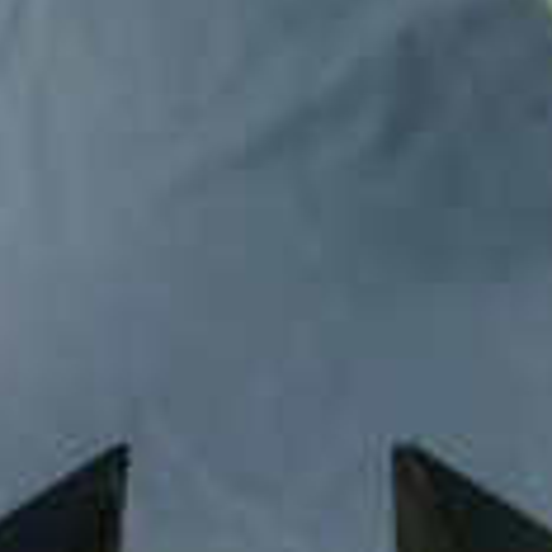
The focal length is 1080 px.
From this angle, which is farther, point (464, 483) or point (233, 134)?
point (233, 134)

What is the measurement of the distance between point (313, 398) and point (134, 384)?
0.256 feet

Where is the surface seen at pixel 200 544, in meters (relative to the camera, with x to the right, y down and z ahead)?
(-0.024, 0.086, 0.346)

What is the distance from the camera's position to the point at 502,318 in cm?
26.2

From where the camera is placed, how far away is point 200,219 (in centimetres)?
32.3

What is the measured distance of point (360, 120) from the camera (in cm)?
27.8

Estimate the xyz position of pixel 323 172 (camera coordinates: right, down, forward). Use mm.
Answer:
(13, -28, 289)

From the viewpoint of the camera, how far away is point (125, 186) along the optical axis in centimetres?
34.2

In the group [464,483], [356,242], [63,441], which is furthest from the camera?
[63,441]

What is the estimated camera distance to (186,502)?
1.140 ft

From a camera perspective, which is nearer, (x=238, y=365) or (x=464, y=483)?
(x=464, y=483)

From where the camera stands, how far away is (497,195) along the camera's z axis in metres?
0.257

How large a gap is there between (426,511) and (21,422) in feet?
0.872

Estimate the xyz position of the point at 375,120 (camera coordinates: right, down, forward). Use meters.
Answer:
(0.025, -0.040, 0.275)

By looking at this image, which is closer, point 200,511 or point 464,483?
point 464,483

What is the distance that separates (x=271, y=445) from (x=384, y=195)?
0.088 m

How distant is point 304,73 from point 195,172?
52 millimetres

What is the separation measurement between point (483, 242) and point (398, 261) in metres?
0.026

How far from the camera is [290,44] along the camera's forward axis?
28.8 cm

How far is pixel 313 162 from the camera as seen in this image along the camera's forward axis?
0.291m

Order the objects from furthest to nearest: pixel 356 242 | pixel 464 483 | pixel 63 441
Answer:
1. pixel 63 441
2. pixel 356 242
3. pixel 464 483

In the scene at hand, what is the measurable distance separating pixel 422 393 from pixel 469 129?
0.231ft

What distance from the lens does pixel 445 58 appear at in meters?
0.259
